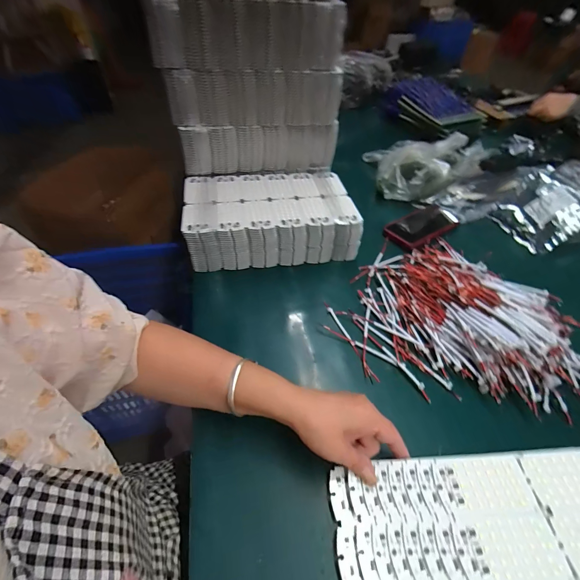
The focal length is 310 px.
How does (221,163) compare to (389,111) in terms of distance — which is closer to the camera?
(221,163)

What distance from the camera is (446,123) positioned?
3.077 ft

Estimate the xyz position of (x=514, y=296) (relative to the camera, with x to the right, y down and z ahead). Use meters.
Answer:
(0.324, 0.009, 0.453)

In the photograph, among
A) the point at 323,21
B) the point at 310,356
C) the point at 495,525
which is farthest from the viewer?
the point at 323,21

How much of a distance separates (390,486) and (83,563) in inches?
10.48

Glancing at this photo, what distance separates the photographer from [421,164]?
2.264 ft

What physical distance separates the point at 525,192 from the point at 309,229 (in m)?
0.517

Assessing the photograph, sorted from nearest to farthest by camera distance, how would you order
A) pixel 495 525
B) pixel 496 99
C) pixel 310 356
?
1. pixel 495 525
2. pixel 310 356
3. pixel 496 99

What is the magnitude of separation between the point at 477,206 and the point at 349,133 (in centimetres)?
75.3

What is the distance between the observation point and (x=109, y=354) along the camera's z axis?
30.4 cm

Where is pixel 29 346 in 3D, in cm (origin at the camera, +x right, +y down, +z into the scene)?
(-18.1, 4.0, 21.9)

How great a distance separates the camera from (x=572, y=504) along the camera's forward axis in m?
0.299

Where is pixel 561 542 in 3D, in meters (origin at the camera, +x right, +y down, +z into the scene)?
(0.243, 0.226, 0.282)

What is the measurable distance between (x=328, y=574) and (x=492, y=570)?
14.2cm

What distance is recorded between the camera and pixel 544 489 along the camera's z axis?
1.012 ft

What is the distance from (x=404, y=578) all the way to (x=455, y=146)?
2.681 ft

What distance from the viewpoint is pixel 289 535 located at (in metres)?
0.310

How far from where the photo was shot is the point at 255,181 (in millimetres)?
609

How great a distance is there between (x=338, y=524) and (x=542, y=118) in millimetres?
1264

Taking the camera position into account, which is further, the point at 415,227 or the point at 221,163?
the point at 415,227

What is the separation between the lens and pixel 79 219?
1446mm

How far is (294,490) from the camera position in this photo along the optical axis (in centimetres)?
33.5

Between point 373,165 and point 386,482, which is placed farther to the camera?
point 373,165
